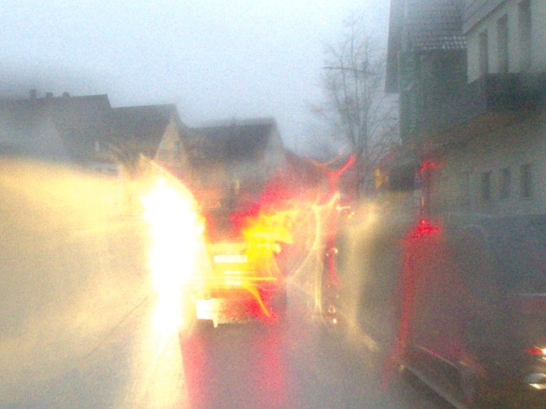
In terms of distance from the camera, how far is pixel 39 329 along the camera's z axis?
14.2 metres

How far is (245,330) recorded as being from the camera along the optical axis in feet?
52.7

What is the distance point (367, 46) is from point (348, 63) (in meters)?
0.59

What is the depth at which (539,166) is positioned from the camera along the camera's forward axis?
2039 centimetres

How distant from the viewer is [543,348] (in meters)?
7.61

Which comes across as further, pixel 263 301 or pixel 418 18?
pixel 418 18

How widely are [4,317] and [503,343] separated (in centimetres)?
980

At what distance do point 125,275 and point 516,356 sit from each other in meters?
9.27

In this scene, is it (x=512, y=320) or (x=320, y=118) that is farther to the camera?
(x=320, y=118)

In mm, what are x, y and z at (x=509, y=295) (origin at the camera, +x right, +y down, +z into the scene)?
(1673, 616, 7669)

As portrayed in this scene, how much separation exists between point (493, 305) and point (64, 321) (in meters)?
8.99

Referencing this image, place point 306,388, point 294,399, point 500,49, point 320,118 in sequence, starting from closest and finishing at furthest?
point 294,399 → point 306,388 → point 500,49 → point 320,118

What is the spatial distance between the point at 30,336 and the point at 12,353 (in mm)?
1191

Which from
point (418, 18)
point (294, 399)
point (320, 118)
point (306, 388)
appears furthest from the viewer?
point (418, 18)

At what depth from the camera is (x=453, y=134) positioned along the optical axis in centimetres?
2948

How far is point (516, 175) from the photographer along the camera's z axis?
22.1m

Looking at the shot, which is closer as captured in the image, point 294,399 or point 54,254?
point 294,399

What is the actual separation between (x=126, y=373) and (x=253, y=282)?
19.6 ft

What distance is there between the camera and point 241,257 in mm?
16330

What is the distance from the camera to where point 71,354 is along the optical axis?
38.3ft

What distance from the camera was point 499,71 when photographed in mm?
23347

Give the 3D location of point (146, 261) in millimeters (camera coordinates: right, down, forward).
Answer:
(-1939, 835, 16280)

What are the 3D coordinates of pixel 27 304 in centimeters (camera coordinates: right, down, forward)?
(-406, 158, 1758)
